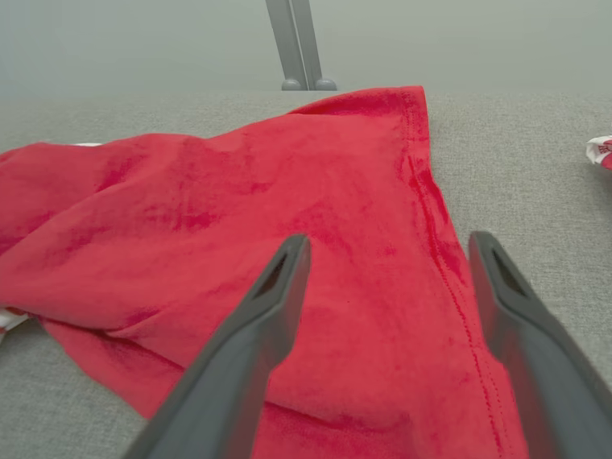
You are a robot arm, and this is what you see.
**Question:** Compared with the surface at (450,448), is the surface at (12,110) farther from the camera? Return a boolean.
**Answer:** true

**Question:** Compared with the surface at (402,125), is the surface at (337,293) farther from the camera? Return a boolean.
**Answer:** false

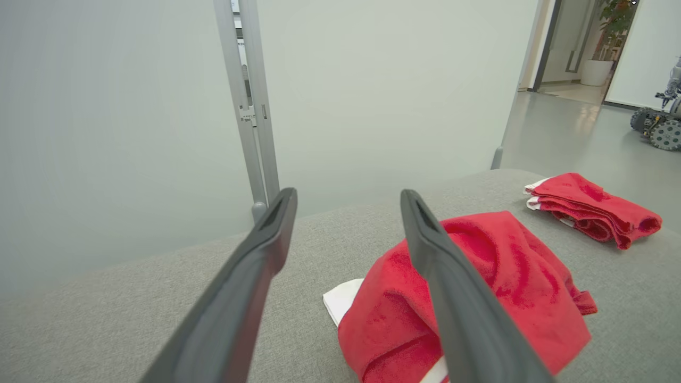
**Question:** Compared with the surface at (101,294), is the surface at (134,34) farther from the camera? Return a boolean.
**Answer:** true

**Question:** Compared with the surface at (600,125), is the surface at (613,232) farther from the camera? Return a boolean.
**Answer:** false

